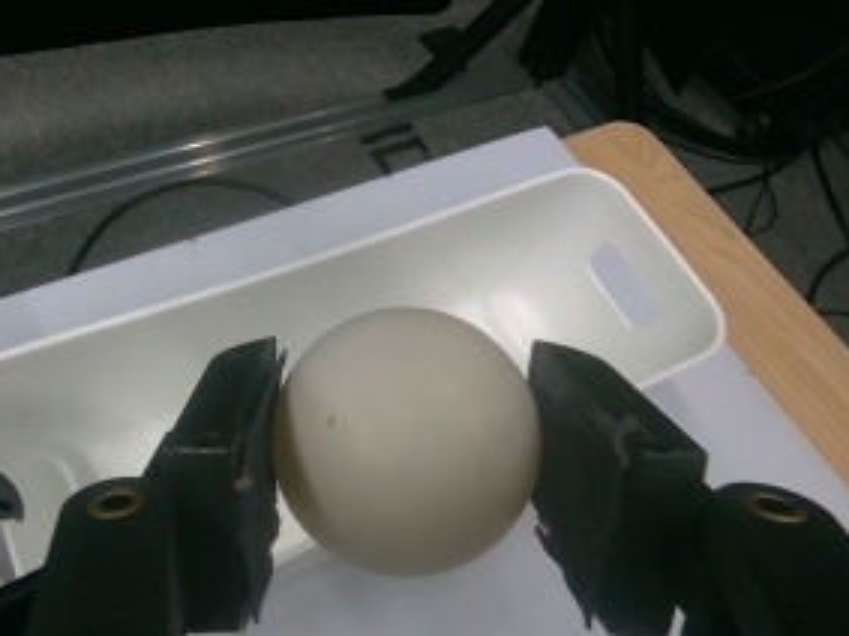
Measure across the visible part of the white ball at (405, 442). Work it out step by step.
True size ≈ 3.6 cm
Edge pixels: (274, 442), (538, 442)
Apparent size = 538 - 274 = 264 px
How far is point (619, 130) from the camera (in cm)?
47.4
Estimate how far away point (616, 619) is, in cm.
7.7
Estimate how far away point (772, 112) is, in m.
1.38
